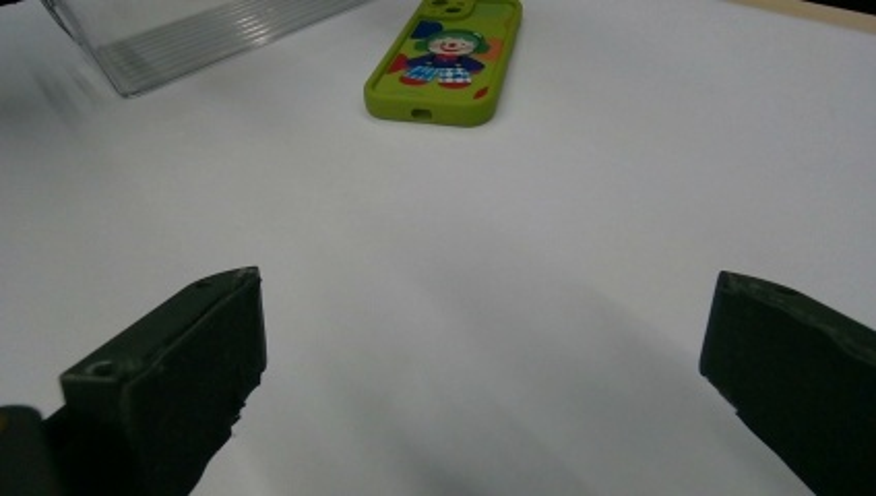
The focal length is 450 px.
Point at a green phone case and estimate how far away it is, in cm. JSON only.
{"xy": [445, 65], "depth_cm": 27.2}
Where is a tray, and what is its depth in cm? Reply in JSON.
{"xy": [195, 36], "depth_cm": 34.5}
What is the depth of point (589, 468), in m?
0.131
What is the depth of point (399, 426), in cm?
14.3
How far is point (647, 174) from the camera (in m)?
0.212
